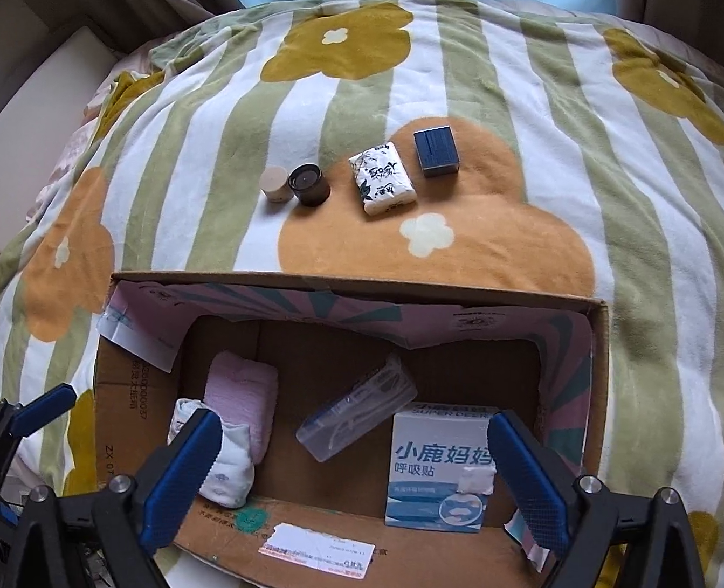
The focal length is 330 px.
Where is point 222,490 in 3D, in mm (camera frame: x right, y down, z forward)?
(-98, 138, 190)

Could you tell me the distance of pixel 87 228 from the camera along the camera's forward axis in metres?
0.303

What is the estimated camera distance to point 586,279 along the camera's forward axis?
0.238 m

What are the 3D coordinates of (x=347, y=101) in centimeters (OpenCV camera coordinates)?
(-1.4, -20.4, 31.1)

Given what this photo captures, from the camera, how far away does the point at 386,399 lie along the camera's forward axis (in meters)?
0.216

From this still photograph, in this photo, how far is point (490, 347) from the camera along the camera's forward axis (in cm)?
23.2

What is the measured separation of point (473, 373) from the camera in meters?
0.229

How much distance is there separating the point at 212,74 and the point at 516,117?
1.245 ft

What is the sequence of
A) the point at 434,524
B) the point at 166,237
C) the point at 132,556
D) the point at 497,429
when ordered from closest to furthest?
the point at 132,556 < the point at 497,429 < the point at 434,524 < the point at 166,237

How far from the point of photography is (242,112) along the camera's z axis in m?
0.320

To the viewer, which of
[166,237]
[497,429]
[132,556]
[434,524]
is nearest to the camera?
[132,556]

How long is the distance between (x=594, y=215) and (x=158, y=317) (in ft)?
1.305

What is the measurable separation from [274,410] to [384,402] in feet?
0.273

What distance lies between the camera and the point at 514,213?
26.1 centimetres

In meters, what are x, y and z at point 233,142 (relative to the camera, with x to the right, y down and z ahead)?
(-0.135, -0.165, 0.312)

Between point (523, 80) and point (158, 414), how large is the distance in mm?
526

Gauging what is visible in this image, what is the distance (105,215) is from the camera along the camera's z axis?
0.302 meters

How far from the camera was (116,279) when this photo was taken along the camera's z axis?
7.52 inches

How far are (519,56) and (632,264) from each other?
300 mm

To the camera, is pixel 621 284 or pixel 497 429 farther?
pixel 621 284

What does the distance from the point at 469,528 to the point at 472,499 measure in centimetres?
2.6

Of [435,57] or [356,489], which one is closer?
[356,489]
